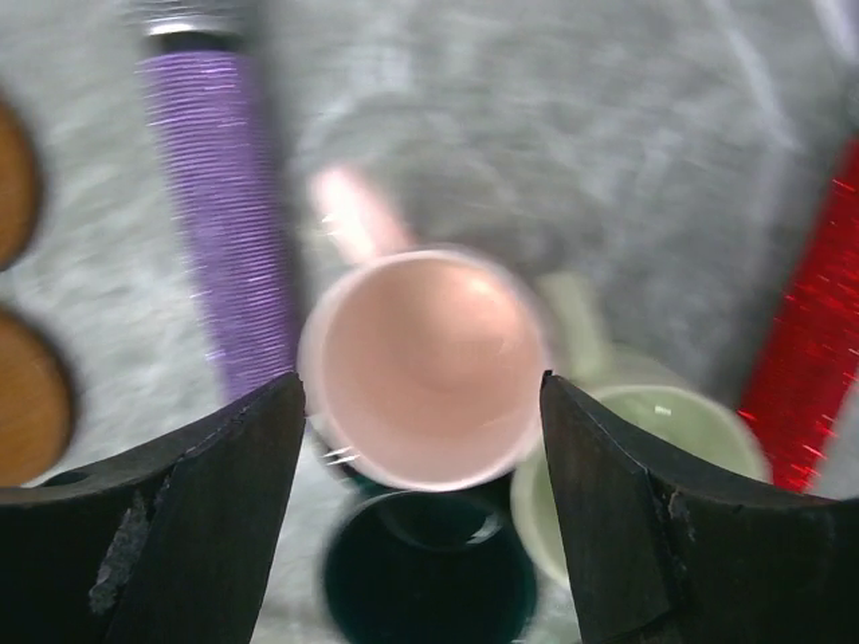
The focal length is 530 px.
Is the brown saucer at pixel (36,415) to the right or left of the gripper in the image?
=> left
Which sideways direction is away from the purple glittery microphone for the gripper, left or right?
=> right
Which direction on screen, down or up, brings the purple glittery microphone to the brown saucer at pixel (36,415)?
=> down
